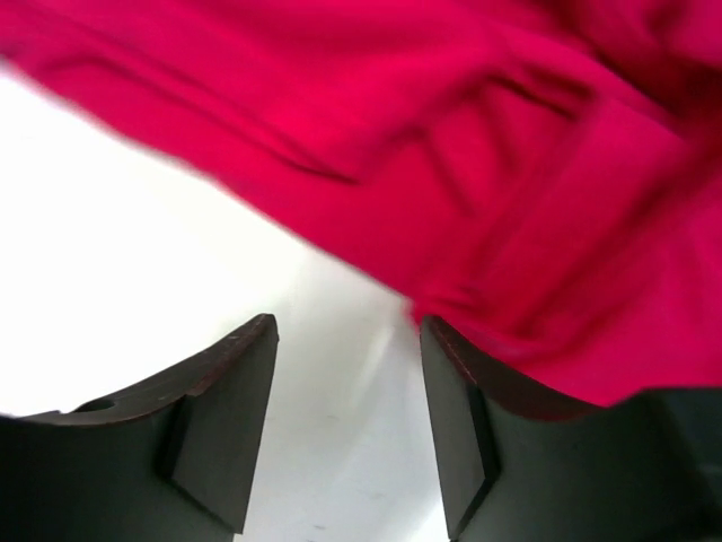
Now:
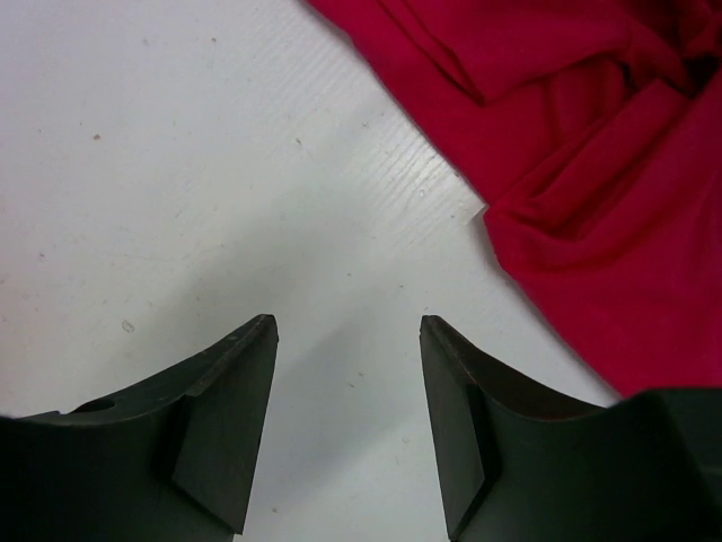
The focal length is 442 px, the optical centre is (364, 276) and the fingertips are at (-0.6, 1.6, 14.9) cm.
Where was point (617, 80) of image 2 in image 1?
[521, 109]
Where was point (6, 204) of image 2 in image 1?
out of view
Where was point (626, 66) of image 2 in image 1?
[519, 86]
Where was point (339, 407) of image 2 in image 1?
out of view
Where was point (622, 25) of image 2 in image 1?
[492, 38]
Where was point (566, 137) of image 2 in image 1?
[481, 199]
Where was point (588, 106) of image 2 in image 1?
[494, 154]
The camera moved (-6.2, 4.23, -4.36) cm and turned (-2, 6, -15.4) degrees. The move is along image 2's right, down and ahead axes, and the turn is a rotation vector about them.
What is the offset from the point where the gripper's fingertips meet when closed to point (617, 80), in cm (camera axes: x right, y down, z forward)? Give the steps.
In image 1: (521, 109)
Lens distortion: small
With the camera's turn undone = (521, 109) rotated by (2, -6, 15.4) degrees = (512, 138)
Parallax in x = 512 − 617 = -105 px
Pixels from centre = 512 − 364 = 148 px
Depth = (focal length × move right − pixels from centre × move ahead) / parallax = (442 × (-6.2) − 148 × (-4.36)) / (-105) = (-2740.4 − (-645.28)) / (-105) = -2095.12 / (-105) = 20.0 cm
Right of the camera ≈ 11.6 cm
Down from the camera ≈ -9.0 cm
From the fingertips = (right, down, depth) − fingertips = (11.6, -9.0, 20.0) − (-0.6, 1.6, 14.9) = (12.2, -10.6, 5.1) cm
Would closing now pinch that exact spot? no
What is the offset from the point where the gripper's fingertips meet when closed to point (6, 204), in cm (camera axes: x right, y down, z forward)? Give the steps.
In image 1: out of view, so can't triangulate
Depth by eye ≈ 22.5 cm
Right of the camera ≈ -18.6 cm
Down from the camera ≈ -3.7 cm
From the fingertips = (right, down, depth) − fingertips = (-18.6, -3.7, 22.5) − (-0.6, 1.6, 14.9) = (-18.0, -5.3, 7.6) cm
Would closing now pinch that exact spot? no
